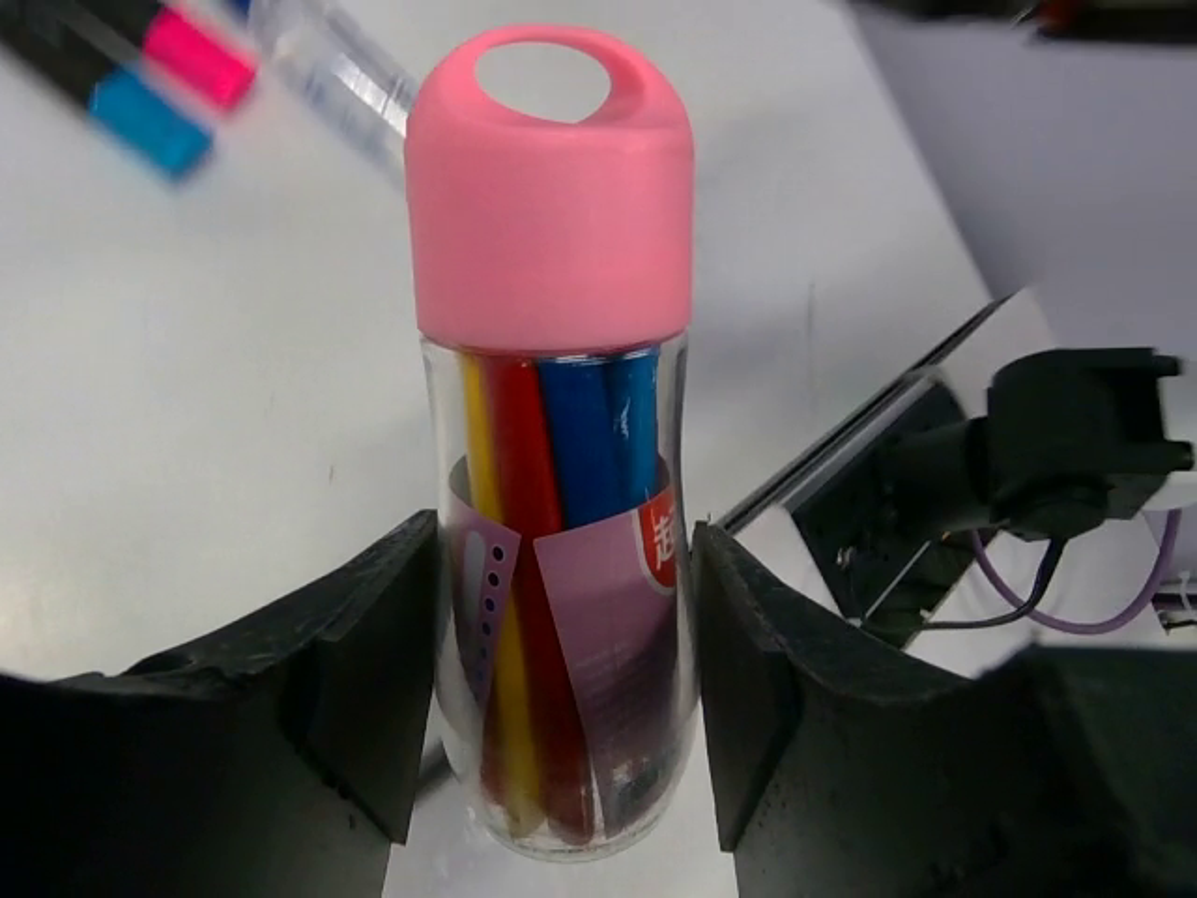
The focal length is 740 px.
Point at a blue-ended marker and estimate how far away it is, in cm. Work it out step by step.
Position in the image: (109, 92)
Edges: (80, 106), (117, 61)
Apparent size = sqrt((117 - 80)^2 + (106 - 61)^2) = 58 px
Physical size: about 2.1 cm
Depth = focal length * physical size / apparent size = 740 * 2.1 / 58 = 26.8 cm
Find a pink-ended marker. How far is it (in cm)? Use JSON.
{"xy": [169, 38], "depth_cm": 27.1}
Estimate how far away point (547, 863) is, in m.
0.285
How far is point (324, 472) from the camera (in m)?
0.277
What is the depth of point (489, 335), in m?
0.095
